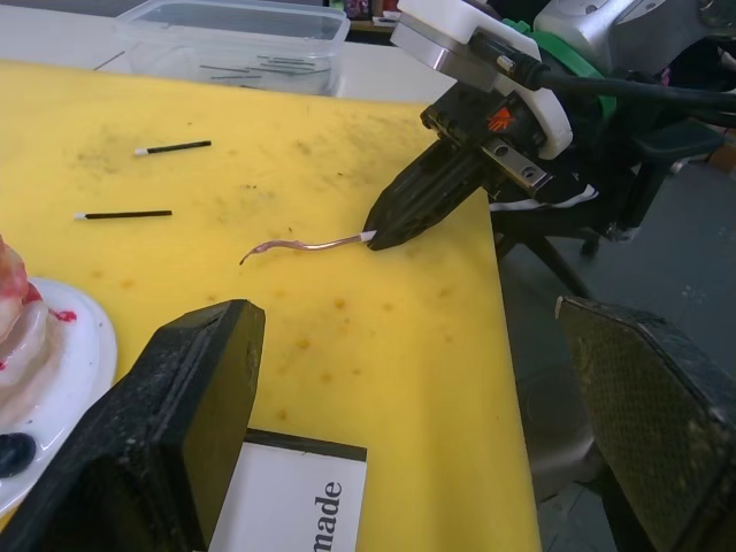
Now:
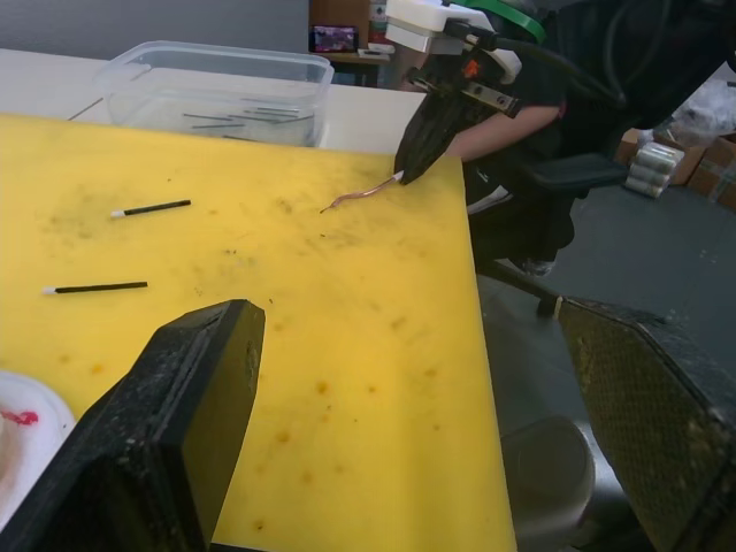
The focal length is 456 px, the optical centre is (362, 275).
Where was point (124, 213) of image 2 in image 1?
[147, 151]
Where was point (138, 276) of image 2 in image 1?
[163, 206]
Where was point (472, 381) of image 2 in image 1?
[484, 302]
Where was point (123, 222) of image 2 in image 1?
[147, 159]
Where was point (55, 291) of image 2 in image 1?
[85, 217]
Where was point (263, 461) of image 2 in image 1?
[285, 363]
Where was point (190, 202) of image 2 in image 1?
[210, 143]
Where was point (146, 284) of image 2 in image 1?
[171, 213]
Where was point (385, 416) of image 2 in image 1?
[401, 329]
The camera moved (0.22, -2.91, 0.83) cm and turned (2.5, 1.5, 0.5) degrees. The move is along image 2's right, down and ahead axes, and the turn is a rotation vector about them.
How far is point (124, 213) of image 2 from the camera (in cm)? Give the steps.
In image 1: (147, 151)
Lens distortion: small
Without the rotation = (147, 151) rotated by (-2.5, -1.5, -0.5) degrees = (134, 173)
Parallax in y = 173 - 213 = -40 px
Pixels from centre = 173 - 275 = -102 px
Depth = (focal length * move down - pixels from centre * move ahead) / parallax = (456 * (-2.91) - (-102) * 0.83) / (-40) = (-1326.96 - (-84.66)) / (-40) = -1242.3 / (-40) = 31.1 cm
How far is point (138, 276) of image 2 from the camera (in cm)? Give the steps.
In image 1: (163, 206)
Lens distortion: small
Without the rotation = (163, 206) rotated by (-2.5, -1.5, -0.5) degrees = (149, 227)
Parallax in y = 227 - 276 = -49 px
Pixels from centre = 227 - 275 = -48 px
Depth = (focal length * move down - pixels from centre * move ahead) / parallax = (456 * (-2.91) - (-48) * 0.83) / (-49) = (-1326.96 - (-39.84)) / (-49) = -1287.12 / (-49) = 26.3 cm
